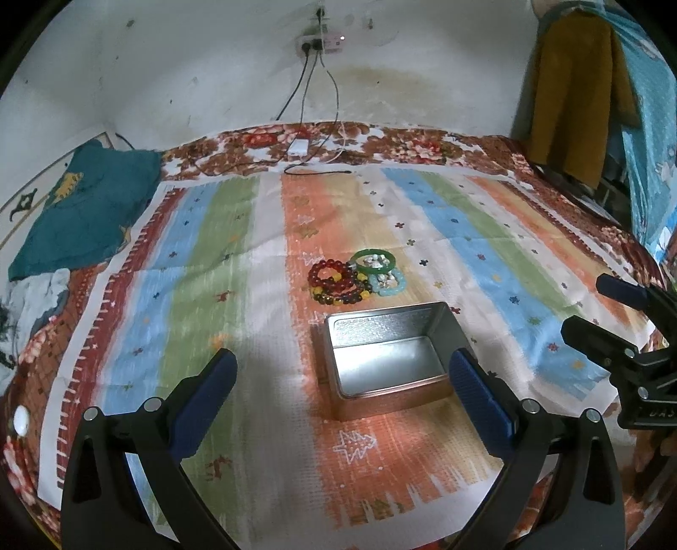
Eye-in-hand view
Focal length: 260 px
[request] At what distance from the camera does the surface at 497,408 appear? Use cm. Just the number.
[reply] 6.4
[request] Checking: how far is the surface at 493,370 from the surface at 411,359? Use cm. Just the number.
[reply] 11.3
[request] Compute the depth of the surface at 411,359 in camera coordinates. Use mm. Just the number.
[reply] 295
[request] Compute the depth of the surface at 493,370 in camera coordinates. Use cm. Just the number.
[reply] 27.9
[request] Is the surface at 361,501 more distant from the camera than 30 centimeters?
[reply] No
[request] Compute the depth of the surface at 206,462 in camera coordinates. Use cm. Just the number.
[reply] 18.3
